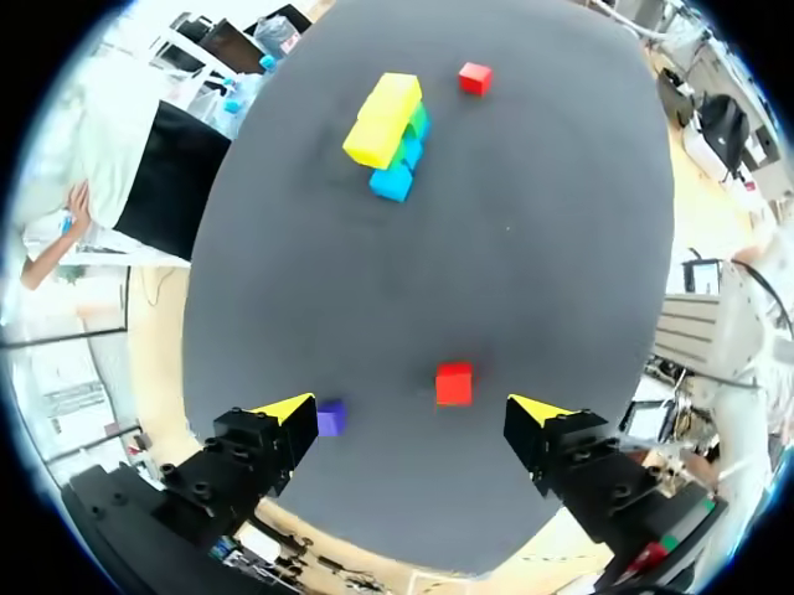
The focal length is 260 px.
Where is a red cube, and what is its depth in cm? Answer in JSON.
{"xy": [453, 377], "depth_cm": 22.7}
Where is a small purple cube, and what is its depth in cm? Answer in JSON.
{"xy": [331, 415], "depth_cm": 25.2}
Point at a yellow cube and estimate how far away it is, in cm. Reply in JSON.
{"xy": [374, 139], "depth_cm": 17.3}
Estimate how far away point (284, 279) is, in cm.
29.1
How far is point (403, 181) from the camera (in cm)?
24.0
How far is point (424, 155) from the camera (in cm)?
25.3
